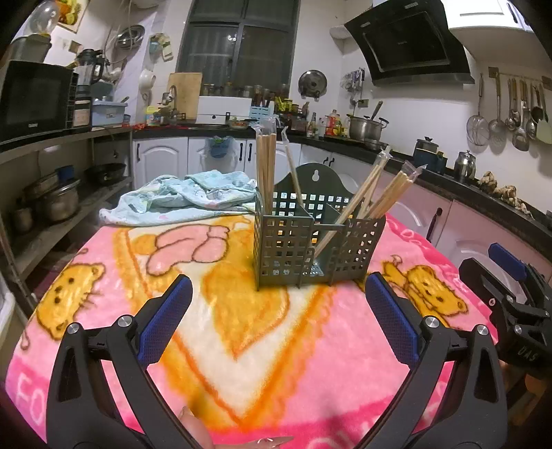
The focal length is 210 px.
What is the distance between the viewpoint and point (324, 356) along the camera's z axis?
18.7cm

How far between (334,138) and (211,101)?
4.033ft

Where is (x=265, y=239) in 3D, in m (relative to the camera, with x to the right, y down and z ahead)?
(-0.012, 0.024, 0.251)

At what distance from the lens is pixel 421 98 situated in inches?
38.19

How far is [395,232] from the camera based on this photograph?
50.1 centimetres

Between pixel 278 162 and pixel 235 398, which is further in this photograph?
pixel 278 162

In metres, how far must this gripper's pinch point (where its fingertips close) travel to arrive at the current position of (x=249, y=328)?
0.124

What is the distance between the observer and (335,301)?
268mm

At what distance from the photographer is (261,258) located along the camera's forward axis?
262 mm

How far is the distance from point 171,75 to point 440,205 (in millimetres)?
2144

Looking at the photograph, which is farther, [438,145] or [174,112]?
[174,112]

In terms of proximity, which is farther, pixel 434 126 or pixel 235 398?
pixel 434 126

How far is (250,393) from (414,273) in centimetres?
35.1

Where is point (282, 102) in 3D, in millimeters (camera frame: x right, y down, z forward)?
(63, -1112, 1793)

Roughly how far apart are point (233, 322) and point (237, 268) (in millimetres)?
104

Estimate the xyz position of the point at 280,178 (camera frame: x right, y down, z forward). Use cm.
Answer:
(3.4, -31.3, 157.5)

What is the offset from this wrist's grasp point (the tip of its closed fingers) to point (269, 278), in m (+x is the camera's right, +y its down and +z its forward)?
(-0.008, 0.043, 0.147)

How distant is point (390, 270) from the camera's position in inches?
13.52

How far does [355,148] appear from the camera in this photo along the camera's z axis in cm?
90.9

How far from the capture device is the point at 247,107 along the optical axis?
70.23 inches

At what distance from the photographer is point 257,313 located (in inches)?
9.35

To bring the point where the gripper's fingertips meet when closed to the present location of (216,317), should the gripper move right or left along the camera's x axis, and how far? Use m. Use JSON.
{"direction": "left", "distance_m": 0.068}

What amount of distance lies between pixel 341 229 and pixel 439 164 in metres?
0.677

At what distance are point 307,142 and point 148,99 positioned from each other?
4.927ft

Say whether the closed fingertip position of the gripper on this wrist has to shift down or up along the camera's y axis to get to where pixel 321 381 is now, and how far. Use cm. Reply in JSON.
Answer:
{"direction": "down", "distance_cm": 12.1}

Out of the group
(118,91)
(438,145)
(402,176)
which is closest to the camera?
(402,176)

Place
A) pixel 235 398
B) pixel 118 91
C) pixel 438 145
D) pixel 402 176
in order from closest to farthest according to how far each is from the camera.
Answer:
pixel 235 398
pixel 402 176
pixel 438 145
pixel 118 91
